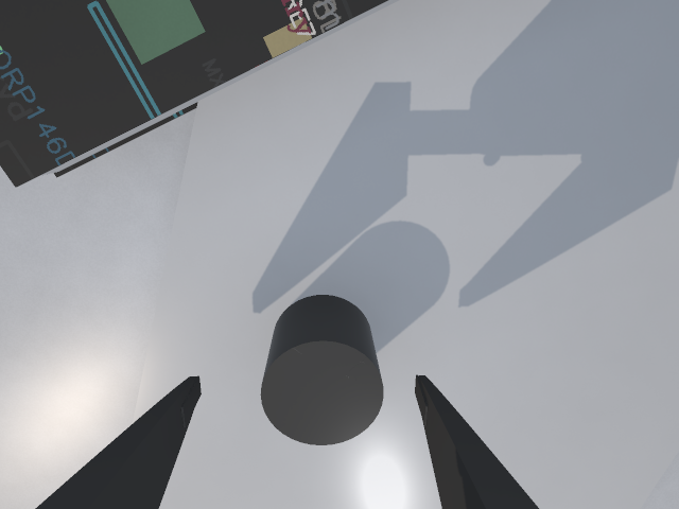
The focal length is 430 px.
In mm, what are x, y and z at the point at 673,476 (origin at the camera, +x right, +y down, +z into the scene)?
(174, 116, 226)

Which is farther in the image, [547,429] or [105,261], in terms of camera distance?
[547,429]

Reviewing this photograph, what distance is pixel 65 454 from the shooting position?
0.681 ft

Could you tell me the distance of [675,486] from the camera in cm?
22.8

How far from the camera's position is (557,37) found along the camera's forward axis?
0.16m

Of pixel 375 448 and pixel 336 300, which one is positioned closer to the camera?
pixel 336 300

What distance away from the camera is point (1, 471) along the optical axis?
0.687 ft

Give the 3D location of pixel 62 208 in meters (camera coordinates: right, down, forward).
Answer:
(-0.110, -0.018, 0.171)

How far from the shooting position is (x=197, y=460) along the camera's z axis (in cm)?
20.8

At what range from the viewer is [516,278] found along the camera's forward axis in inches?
7.27

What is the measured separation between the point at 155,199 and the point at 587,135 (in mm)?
170

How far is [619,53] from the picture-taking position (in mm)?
158

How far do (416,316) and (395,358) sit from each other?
0.074 feet

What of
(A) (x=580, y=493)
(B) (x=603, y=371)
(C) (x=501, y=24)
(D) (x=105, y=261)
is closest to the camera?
(C) (x=501, y=24)

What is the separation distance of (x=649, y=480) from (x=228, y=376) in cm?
22.0

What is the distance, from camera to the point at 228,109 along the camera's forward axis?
160mm

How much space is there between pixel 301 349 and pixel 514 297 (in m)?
0.10

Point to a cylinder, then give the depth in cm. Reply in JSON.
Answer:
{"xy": [321, 372], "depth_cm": 15.0}
